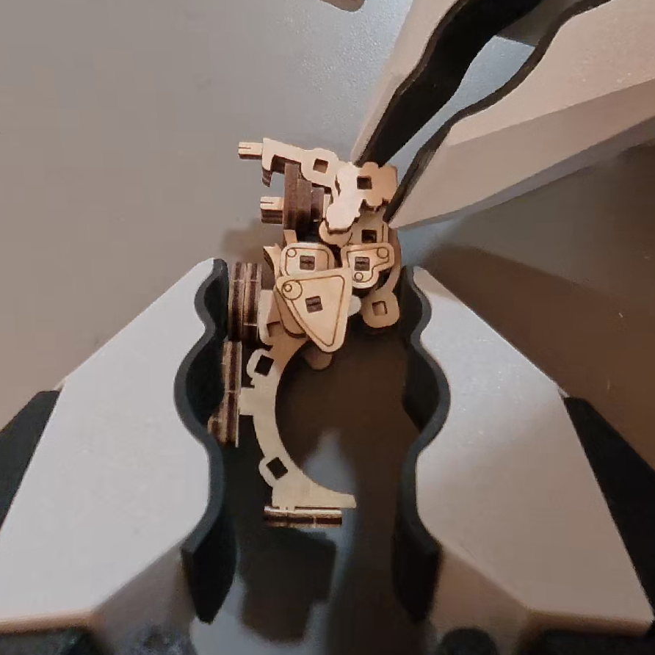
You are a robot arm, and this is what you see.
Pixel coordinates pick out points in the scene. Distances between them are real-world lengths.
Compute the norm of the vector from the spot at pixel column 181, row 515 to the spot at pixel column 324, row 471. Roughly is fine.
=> As the crow flies, the spot at pixel column 181, row 515 to the spot at pixel column 324, row 471 is 0.07 meters.
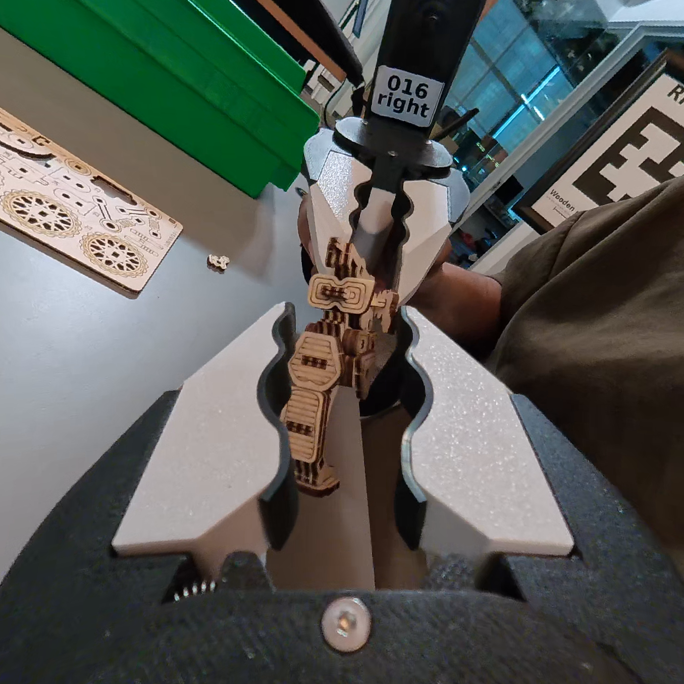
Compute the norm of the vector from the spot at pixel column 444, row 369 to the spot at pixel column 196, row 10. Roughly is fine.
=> As the crow flies, the spot at pixel column 444, row 369 to the spot at pixel column 196, row 10 is 0.34 meters.
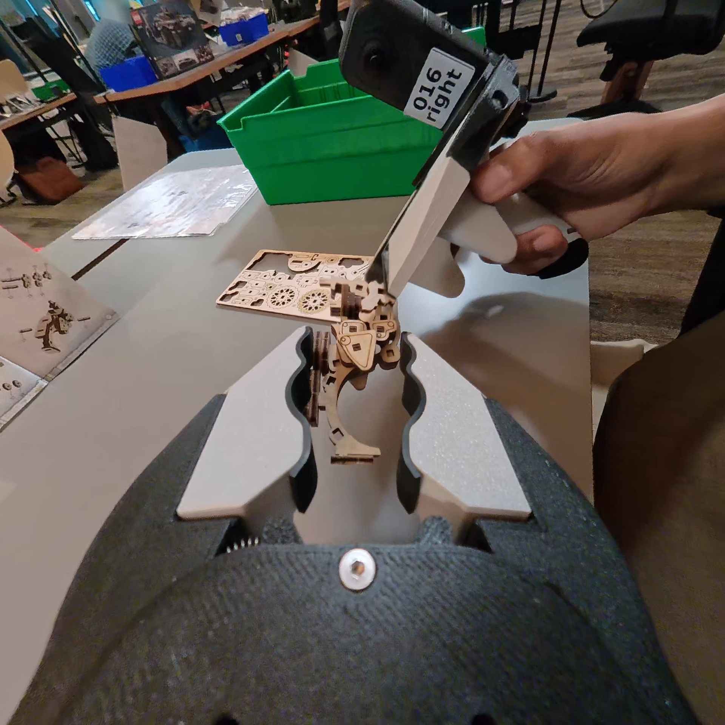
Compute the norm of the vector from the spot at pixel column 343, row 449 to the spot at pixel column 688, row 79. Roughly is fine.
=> As the crow flies, the spot at pixel column 343, row 449 to the spot at pixel column 688, row 79 is 3.53 meters.
